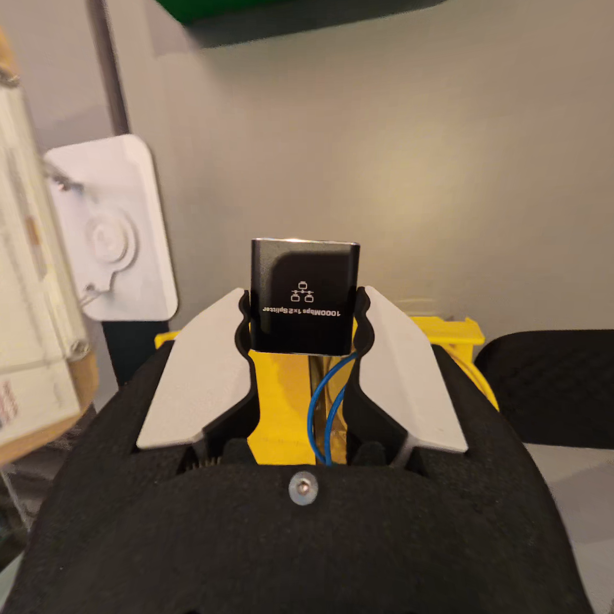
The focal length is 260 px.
Which of the surface at (x=543, y=160) and the surface at (x=147, y=73) is the camera farther from?
surface at (x=147, y=73)
If I drew a straight line from the surface at (x=64, y=114) to the surface at (x=366, y=26), how long would it be, in mm? Just the number.
362
is the surface at (x=287, y=444) nearer to camera compared to the surface at (x=366, y=26)
True or false?
False.
Could you check if the surface at (x=307, y=286) is closer to the camera than 60 mm? True or false?
False.
Check whether the distance from the camera to the surface at (x=282, y=156) exceeds 130 mm. True or false?
True.
What's the distance to the surface at (x=64, y=114) from the camera position, in mm? Just the number.
316
